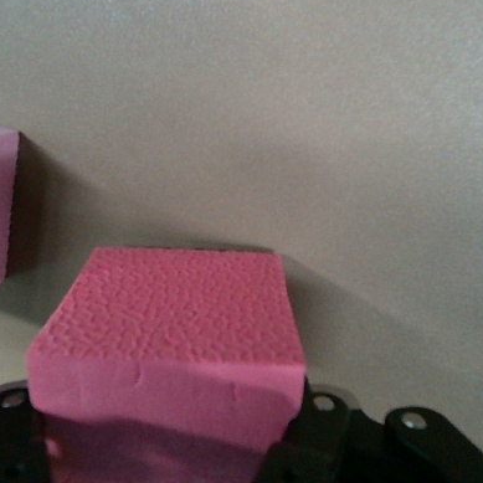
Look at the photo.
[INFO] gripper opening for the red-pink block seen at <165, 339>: 5.8 centimetres
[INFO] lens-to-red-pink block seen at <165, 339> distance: 10.7 centimetres
